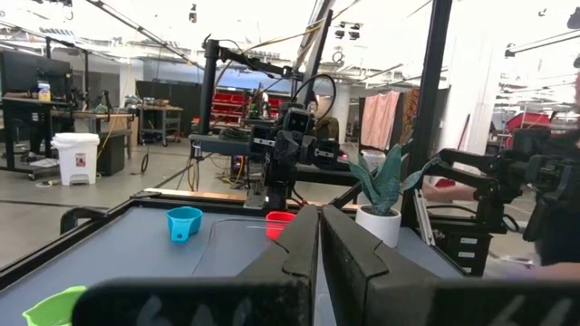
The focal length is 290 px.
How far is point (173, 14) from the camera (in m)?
4.636
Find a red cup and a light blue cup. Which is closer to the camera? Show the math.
Red cup: at (278, 218), depth ~ 75.1 cm
Light blue cup: at (178, 216), depth ~ 66.9 cm
Depths: 66.9 < 75.1
Closer to the camera: light blue cup
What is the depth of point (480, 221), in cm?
85.3
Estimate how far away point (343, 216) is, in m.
0.093
